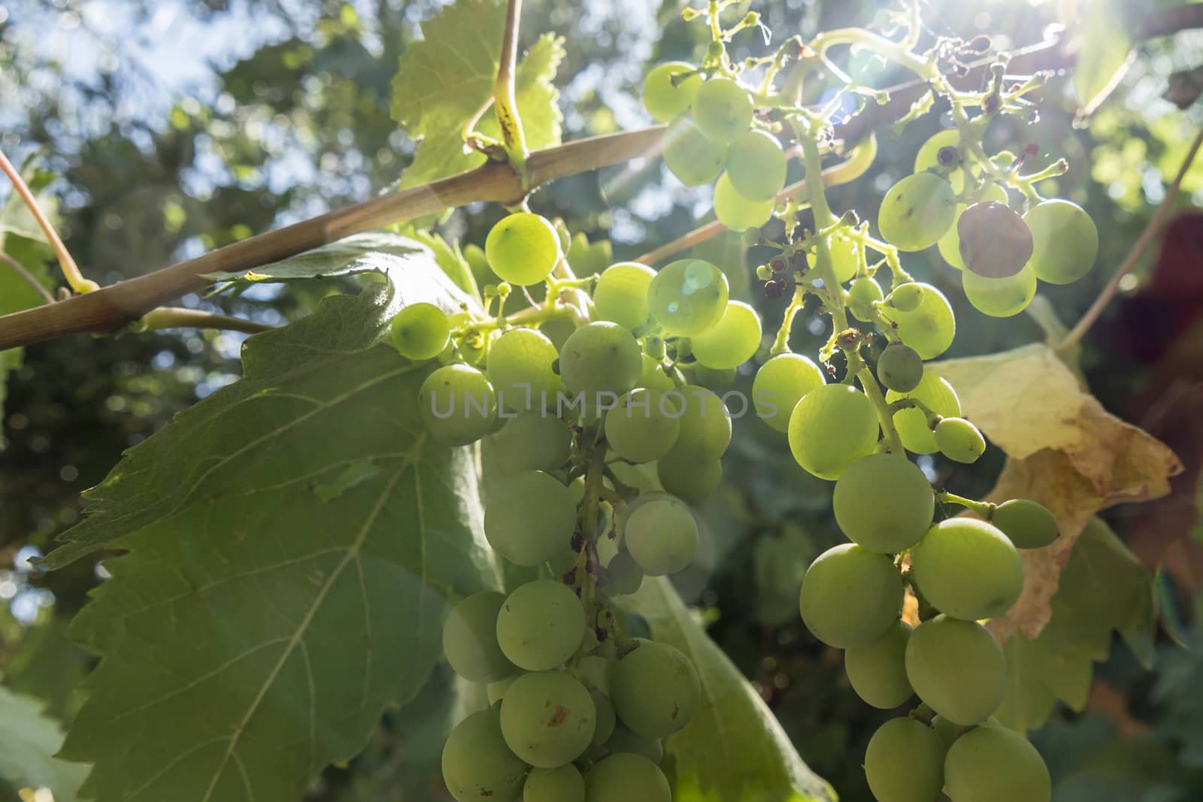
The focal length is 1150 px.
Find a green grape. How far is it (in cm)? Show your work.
Pixel: (968, 569)
Opposite edges: (917, 545), (1019, 593)
Size in pixels = sqrt((1019 - 917)^2 + (593 - 545)^2) = 113 px
Actual size ≈ 1.6 cm
Depth = focal length * actual size / size in pixels = 1150 * 1.6 / 113 = 16.3 cm
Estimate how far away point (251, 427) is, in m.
0.204
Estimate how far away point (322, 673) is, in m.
0.215
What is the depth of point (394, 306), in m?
0.191
